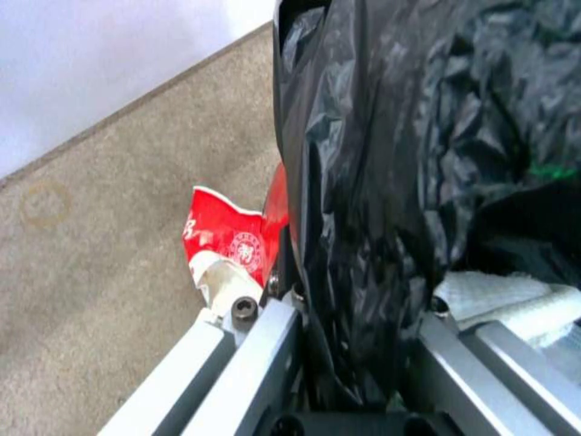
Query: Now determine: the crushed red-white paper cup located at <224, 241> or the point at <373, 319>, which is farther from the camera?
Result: the crushed red-white paper cup located at <224, 241>
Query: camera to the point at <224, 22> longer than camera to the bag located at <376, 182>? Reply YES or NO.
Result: YES
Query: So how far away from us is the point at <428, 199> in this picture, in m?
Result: 0.064 m
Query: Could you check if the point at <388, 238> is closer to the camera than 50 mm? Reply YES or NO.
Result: NO
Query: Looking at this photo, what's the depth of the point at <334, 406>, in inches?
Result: 3.2 in
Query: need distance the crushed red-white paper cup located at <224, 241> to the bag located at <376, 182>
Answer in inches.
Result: 12.2 in
